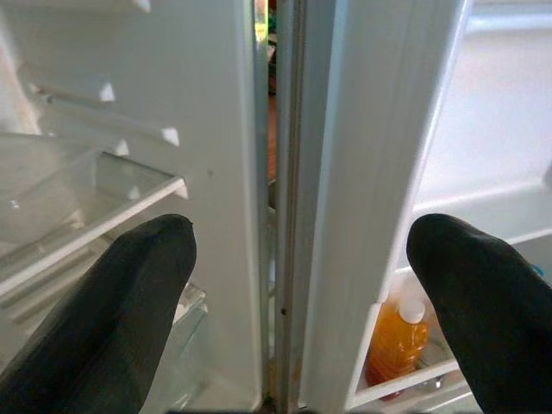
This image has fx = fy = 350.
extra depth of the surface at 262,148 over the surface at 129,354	23 cm
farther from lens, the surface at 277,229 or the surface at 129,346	the surface at 277,229
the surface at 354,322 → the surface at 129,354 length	30 cm
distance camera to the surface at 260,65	25 cm
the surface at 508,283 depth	7 cm
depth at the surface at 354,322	33 cm
